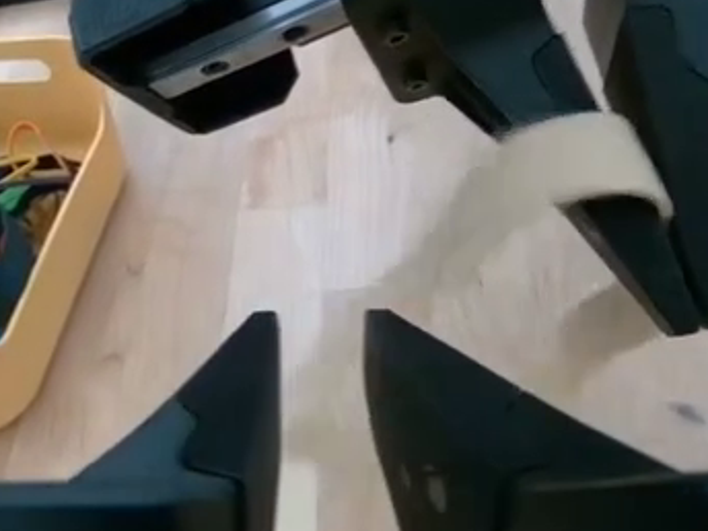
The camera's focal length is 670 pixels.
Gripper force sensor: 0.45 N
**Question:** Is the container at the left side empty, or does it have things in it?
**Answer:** It has things in it

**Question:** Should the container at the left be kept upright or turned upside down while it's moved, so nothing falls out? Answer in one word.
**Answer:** Upright

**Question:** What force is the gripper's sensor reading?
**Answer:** The gripper's force sensor reads 0.45 N.

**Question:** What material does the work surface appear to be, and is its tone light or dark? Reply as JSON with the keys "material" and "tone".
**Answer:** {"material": "wood", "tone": "light"}

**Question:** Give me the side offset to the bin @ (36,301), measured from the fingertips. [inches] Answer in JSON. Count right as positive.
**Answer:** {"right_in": -4.2}

